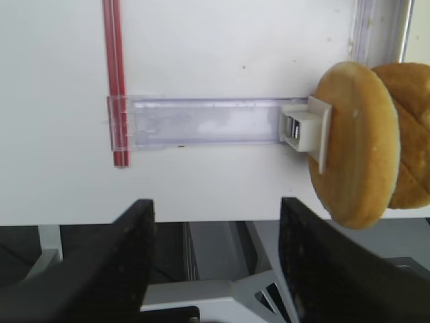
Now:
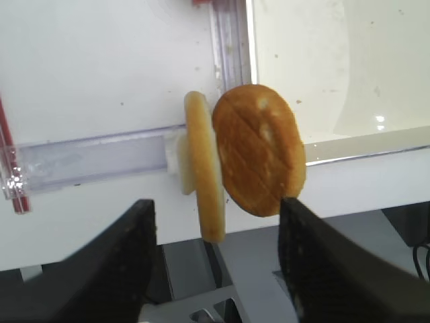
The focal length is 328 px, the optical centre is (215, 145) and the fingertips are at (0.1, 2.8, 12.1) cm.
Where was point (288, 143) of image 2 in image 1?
out of view
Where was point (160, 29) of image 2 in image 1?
out of view
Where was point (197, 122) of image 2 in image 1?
[378, 95]
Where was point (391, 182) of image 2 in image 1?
out of view
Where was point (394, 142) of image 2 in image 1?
out of view
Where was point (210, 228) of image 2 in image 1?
[369, 213]
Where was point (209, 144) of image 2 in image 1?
[392, 121]
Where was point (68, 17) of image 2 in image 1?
out of view
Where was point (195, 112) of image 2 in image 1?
[373, 83]
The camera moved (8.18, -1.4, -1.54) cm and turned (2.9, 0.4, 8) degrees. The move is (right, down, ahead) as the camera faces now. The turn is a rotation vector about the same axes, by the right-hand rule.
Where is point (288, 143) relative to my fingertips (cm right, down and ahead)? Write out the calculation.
Same point in image 1: out of view, so can't triangulate
Depth by eye ≈ 18.4 cm
Right of the camera = (x - centre x) × depth / focal length = (288 - 215) × 18.4 / 328 = 4.1 cm
Down from the camera = (y - centre y) × depth / focal length = (143 - 145) × 18.4 / 328 = -0.1 cm
Offset = (right, down, depth) - fingertips = (4.1, -0.1, 18.4) - (0.1, 2.8, 12.1) = (4.0, -2.9, 6.3) cm
Between the fingers? no
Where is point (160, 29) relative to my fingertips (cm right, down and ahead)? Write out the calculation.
Same point in image 1: out of view, so can't triangulate
Depth by eye ≈ 23.9 cm
Right of the camera = (x - centre x) × depth / focal length = (160 - 215) × 23.9 / 328 = -4.0 cm
Down from the camera = (y - centre y) × depth / focal length = (29 - 145) × 23.9 / 328 = -8.5 cm
Offset = (right, down, depth) - fingertips = (-4.0, -8.5, 23.9) - (0.1, 2.8, 12.1) = (-4.1, -11.3, 11.8) cm
Between the fingers? no
